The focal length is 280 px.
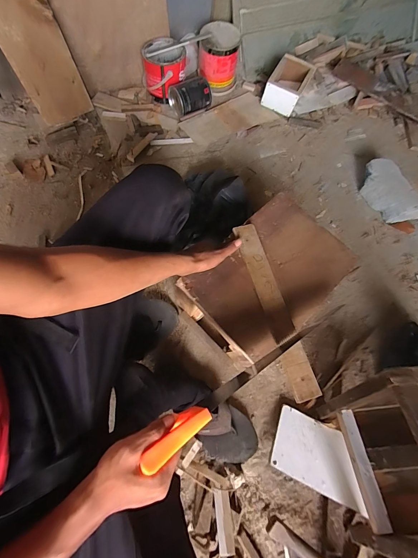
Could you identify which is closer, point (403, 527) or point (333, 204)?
point (403, 527)

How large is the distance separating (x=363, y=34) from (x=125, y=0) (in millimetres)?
1032

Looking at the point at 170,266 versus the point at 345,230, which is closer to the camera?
the point at 170,266

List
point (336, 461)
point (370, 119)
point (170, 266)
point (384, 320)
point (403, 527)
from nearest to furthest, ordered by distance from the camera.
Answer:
point (170, 266) → point (403, 527) → point (336, 461) → point (384, 320) → point (370, 119)

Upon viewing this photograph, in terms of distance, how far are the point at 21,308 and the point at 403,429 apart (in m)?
0.69

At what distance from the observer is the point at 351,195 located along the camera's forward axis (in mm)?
923

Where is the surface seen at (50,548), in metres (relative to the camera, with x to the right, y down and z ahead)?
(-0.165, 0.270, 0.333)

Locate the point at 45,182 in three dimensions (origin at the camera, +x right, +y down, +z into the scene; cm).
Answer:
(-55.0, -33.2, 88.5)

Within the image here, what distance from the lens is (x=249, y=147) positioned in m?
0.95

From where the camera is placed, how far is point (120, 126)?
0.93 meters

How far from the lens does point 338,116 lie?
3.371ft

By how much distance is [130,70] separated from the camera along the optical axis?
0.96 meters

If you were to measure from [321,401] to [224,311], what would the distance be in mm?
351

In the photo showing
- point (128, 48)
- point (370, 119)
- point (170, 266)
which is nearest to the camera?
point (170, 266)

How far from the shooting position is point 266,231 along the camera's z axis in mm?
614

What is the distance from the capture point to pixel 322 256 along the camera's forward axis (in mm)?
599

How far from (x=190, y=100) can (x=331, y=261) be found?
0.75 metres

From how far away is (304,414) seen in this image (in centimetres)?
70.9

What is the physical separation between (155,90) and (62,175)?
1.485 ft

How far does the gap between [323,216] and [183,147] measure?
0.52 meters

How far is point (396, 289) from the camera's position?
2.747 ft

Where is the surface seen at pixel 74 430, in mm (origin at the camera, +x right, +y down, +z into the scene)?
(-174, 187, 392)
